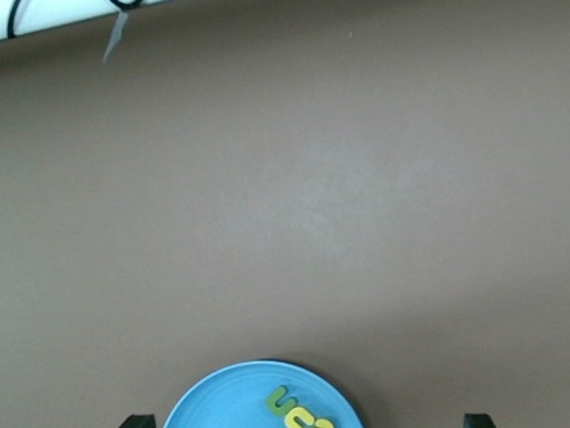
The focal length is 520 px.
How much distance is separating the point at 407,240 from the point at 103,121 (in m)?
0.324

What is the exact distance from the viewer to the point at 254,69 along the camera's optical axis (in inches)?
20.77

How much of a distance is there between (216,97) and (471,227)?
0.282 m

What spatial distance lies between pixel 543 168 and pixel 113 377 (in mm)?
468

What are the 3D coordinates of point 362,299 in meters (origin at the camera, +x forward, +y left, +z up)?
(0.496, -0.075, -0.083)

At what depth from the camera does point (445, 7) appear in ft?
1.659

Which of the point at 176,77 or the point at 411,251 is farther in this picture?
the point at 176,77

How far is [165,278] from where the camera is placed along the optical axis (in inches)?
20.67

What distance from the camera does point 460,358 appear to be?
47.9cm

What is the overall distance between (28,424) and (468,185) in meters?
0.491

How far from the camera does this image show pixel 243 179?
521 millimetres

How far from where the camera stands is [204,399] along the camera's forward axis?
0.499m

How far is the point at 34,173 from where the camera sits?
1.808 feet

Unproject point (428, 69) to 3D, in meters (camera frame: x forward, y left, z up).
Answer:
(0.503, -0.141, 0.143)

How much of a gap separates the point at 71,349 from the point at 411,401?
0.336 metres

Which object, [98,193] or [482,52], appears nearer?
[482,52]

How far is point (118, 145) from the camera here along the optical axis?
54.1 cm

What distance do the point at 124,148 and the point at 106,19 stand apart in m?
0.134

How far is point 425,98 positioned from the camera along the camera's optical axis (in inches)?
19.75

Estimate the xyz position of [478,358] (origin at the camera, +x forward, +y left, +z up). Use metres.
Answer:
(0.477, -0.185, -0.139)

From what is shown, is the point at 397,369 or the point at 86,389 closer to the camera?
the point at 397,369
